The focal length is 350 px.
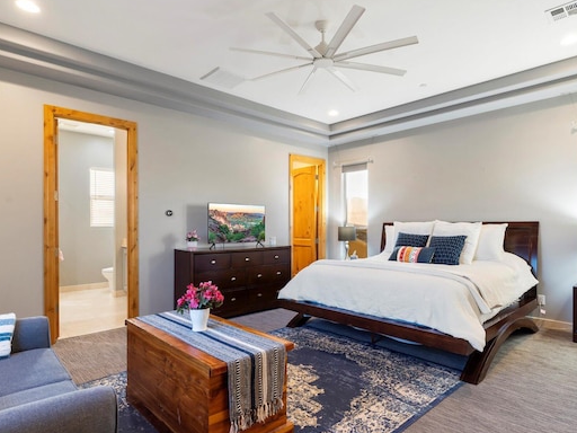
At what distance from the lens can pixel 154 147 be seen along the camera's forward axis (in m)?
4.50

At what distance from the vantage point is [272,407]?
1854 millimetres

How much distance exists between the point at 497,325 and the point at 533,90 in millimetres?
2769

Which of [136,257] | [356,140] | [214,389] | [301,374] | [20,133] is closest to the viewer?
[214,389]

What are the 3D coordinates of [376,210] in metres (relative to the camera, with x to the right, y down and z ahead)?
(1.51, -0.10, 5.99)

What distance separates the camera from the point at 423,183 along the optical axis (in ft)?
17.7

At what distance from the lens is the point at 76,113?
12.8 feet

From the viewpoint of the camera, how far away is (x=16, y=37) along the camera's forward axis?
3168 millimetres

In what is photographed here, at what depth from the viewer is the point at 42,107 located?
3.69 meters

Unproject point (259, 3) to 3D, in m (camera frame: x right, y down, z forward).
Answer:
(-0.22, -1.65, 2.79)

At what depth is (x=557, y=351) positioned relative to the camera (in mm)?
3317

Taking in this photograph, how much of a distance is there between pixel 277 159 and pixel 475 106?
2.97m

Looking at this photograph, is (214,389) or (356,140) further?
(356,140)

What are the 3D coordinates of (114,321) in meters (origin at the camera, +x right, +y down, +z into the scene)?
(-2.18, 1.32, 4.47)

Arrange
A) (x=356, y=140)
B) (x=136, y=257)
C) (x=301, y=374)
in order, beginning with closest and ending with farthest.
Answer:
1. (x=301, y=374)
2. (x=136, y=257)
3. (x=356, y=140)

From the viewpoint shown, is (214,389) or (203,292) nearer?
(214,389)

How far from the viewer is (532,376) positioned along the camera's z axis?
277 centimetres

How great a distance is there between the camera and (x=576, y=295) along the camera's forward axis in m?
3.54

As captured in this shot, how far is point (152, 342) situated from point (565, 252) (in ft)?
14.7

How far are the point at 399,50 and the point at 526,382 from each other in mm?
3108

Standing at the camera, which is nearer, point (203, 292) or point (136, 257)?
point (203, 292)

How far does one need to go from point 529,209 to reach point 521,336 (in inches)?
62.3

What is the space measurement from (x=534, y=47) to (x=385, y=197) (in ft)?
9.57
